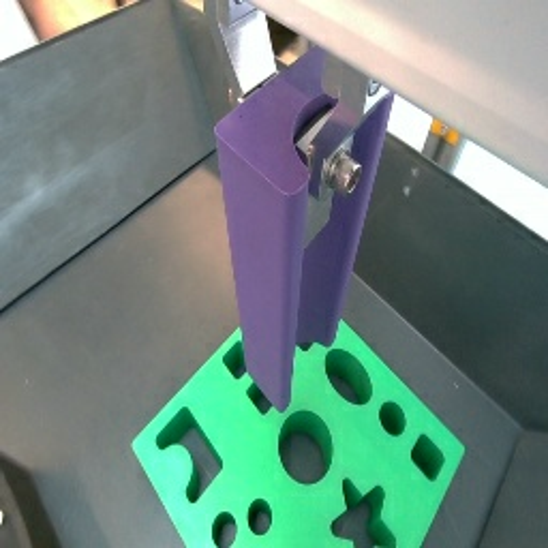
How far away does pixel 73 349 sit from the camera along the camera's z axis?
0.41 m

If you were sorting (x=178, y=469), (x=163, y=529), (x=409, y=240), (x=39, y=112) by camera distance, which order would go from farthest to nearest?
(x=39, y=112) → (x=409, y=240) → (x=163, y=529) → (x=178, y=469)

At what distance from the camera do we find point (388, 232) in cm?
42.1

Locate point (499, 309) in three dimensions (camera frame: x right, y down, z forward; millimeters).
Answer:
(250, 29, 356)

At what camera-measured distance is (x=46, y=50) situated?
17.41 inches

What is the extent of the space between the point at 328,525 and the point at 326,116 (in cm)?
26.9

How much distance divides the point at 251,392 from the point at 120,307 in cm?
20.9

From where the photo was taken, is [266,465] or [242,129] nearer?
[242,129]

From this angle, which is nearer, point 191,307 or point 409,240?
point 409,240

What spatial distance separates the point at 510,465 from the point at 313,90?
39.4cm

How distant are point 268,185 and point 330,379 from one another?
325 mm

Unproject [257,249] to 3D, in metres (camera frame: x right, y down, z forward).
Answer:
(-0.004, -0.007, 0.133)

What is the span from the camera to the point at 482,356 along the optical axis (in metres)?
0.39

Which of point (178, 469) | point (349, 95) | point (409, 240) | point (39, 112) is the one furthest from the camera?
point (39, 112)

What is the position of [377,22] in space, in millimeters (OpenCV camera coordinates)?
(23, -39, 69)

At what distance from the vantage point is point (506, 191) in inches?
13.86

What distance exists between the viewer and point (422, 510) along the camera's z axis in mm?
295

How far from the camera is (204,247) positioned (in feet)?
1.62

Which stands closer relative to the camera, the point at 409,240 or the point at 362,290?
the point at 409,240

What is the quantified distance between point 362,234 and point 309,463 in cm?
22.9

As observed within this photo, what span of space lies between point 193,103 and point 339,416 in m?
0.45

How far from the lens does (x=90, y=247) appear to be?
489 millimetres

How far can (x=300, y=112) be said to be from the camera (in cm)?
11.6
